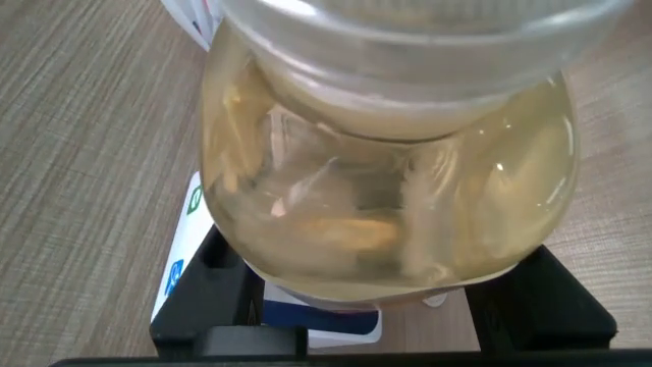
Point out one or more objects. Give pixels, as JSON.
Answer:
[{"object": "bottle", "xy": [386, 204]}, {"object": "scanner", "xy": [188, 265]}]

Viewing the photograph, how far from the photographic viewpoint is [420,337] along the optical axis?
0.717 ft

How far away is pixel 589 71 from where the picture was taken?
0.28 meters

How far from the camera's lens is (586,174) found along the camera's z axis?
0.26m

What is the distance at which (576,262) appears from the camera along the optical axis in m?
0.24

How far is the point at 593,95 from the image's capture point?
10.79 inches

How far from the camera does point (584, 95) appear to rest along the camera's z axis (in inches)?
11.02
